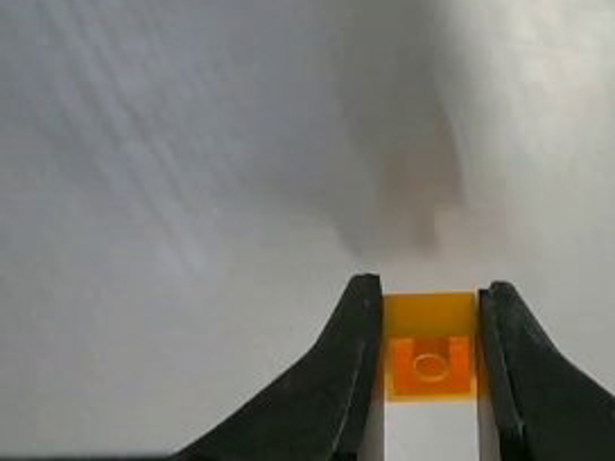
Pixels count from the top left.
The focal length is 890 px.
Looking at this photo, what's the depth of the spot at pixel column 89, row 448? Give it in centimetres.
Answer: It's about 19.9cm away.
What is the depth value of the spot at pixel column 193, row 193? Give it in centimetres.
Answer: 16.1cm from the camera.
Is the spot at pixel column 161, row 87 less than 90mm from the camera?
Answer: no
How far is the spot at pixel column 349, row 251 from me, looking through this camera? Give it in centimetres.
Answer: I'd say 16.8cm.
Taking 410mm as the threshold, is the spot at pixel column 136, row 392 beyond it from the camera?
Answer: no
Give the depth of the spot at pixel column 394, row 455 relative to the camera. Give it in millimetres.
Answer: About 199mm from the camera.
